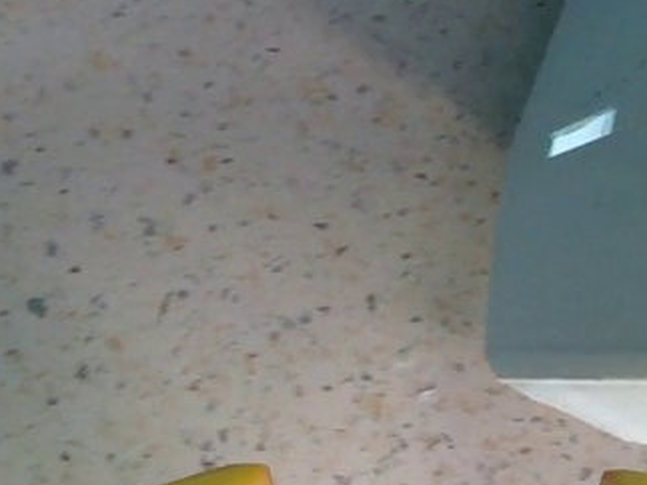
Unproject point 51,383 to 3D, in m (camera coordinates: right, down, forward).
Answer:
(-0.053, 0.028, 0.163)

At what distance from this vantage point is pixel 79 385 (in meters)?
0.165

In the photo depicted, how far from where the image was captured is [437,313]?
196mm

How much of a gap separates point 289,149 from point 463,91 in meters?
0.054

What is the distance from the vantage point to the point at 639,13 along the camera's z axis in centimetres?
15.6

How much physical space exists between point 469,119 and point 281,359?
0.082 meters

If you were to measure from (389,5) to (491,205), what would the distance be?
0.060 meters

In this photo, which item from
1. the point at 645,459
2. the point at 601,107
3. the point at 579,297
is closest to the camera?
the point at 579,297

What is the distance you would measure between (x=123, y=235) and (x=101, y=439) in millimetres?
42

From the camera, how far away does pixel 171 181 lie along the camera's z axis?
178 millimetres

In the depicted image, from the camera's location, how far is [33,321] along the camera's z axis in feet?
0.537

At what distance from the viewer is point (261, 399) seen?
6.97 inches

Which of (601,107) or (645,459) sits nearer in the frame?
(601,107)

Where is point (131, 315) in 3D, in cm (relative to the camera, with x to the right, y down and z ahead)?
(-4.0, 1.5, 17.0)

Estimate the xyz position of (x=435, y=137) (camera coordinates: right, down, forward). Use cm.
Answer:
(3.0, -2.8, 20.3)

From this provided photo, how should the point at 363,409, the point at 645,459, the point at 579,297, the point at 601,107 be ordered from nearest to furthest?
the point at 579,297 < the point at 601,107 < the point at 363,409 < the point at 645,459

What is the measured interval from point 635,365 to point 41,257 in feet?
0.385

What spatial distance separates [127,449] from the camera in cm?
16.6

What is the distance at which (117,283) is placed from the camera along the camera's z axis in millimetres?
170

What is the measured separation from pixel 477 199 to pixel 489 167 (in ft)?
0.034

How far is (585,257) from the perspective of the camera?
0.139 metres

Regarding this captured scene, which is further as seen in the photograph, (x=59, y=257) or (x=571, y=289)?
(x=59, y=257)

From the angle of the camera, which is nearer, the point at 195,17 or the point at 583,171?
the point at 583,171
